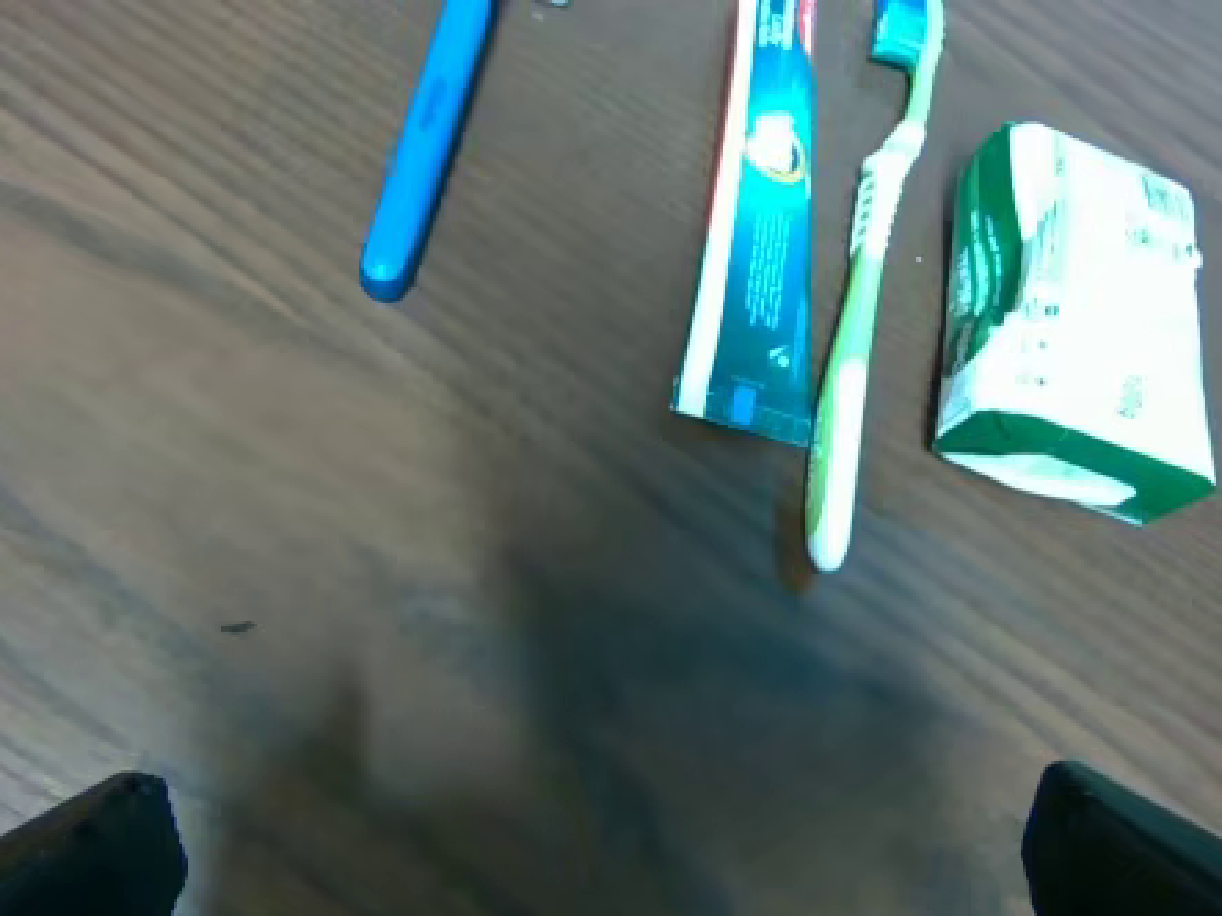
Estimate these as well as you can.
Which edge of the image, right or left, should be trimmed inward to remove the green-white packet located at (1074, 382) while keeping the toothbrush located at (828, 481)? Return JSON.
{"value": "right"}
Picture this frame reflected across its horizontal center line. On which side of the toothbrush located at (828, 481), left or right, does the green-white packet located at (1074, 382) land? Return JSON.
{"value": "right"}
